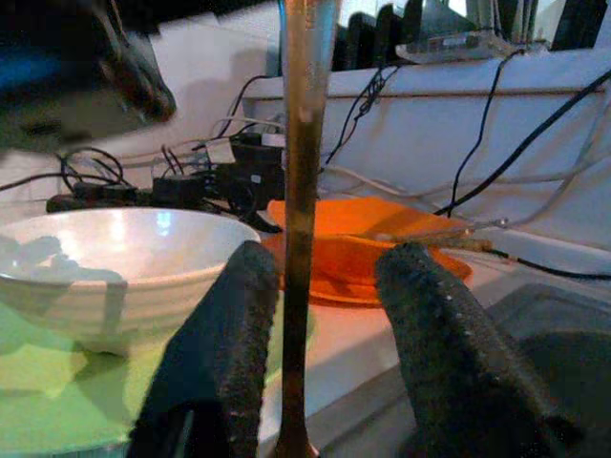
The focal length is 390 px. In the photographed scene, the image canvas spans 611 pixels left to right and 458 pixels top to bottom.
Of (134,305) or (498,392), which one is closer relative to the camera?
(498,392)

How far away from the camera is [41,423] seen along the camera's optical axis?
18.2cm

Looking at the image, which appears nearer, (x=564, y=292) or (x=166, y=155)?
(x=564, y=292)

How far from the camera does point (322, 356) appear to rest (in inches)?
10.14

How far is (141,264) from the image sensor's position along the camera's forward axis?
0.286 m

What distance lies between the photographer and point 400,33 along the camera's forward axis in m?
0.616

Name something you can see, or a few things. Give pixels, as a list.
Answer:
- orange plate [368, 239]

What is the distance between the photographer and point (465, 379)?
6.1cm

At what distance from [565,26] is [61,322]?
0.572 meters

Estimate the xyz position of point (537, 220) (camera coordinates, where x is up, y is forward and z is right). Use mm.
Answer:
(6, 445, 275)

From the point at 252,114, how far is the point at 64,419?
73.4 centimetres

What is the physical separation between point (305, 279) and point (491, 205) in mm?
454

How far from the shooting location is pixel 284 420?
117mm

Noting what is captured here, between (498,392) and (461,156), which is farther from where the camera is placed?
(461,156)

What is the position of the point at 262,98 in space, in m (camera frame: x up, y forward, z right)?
(0.267, 0.797, -0.089)

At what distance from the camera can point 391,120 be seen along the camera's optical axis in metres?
0.565

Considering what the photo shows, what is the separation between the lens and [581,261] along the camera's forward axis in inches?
16.23

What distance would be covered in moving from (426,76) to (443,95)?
36 mm
